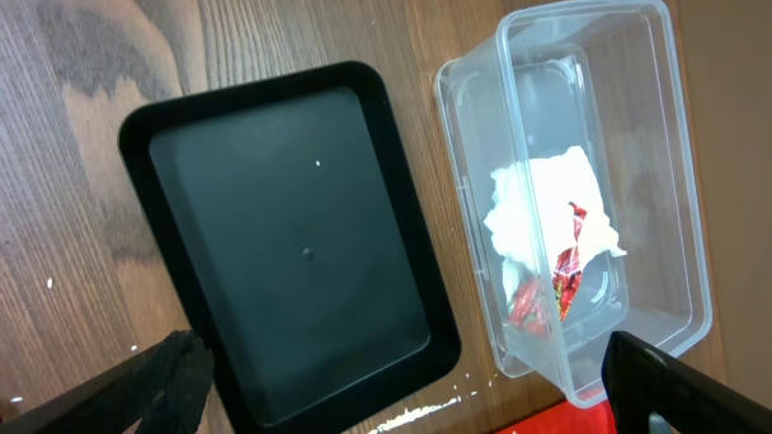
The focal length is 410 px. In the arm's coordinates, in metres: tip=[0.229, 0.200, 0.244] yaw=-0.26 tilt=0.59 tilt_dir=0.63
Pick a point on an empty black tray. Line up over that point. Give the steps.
Empty black tray: at (293, 232)
Spot straight below the gripper: (280, 245)
Error right in the picture ≈ 0.011 m
Error up in the picture ≈ 0.010 m
Picture right, in the arm's axes = (cos(yaw), sin(yaw)) = (cos(-0.26), sin(-0.26)) = (0.966, -0.257)
Picture up, in the arm's axes = (-sin(yaw), cos(yaw)) = (0.257, 0.966)
Move = error right × picture right + error up × picture up = 0.011 × (0.966, -0.257) + 0.010 × (0.257, 0.966) = (0.013, 0.007) m
Goal = tip + move = (0.229, 0.200) + (0.013, 0.007) = (0.242, 0.207) m
Distance to move = √(0.013² + 0.007²) = 0.015 m
Lined up to begin with (within 0.02 m)? 0.015 < 0.02, so yes
